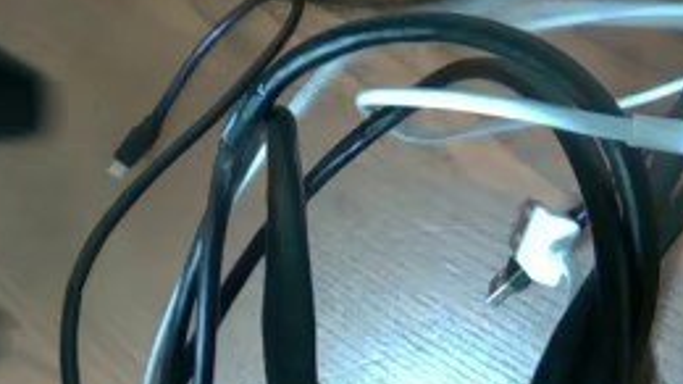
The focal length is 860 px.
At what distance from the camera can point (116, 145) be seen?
400 mm

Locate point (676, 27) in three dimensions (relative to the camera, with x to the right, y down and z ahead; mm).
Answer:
(107, -53, 285)

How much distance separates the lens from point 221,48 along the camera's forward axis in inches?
14.57

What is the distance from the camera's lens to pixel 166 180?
15.14 inches

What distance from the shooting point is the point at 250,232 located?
354mm

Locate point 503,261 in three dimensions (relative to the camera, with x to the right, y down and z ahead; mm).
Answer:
(57, 25, 311)

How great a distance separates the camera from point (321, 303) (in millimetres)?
346

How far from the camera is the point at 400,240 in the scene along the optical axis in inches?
13.00

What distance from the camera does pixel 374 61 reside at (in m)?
0.34

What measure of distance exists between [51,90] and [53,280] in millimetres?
95

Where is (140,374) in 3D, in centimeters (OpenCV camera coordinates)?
(-9.5, 8.6, 39.3)

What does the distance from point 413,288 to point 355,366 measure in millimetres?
41

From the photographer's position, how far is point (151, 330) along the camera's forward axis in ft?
1.28

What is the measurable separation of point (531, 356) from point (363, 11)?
145 millimetres

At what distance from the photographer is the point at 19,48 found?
1.419 ft

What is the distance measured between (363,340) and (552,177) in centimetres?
9.7
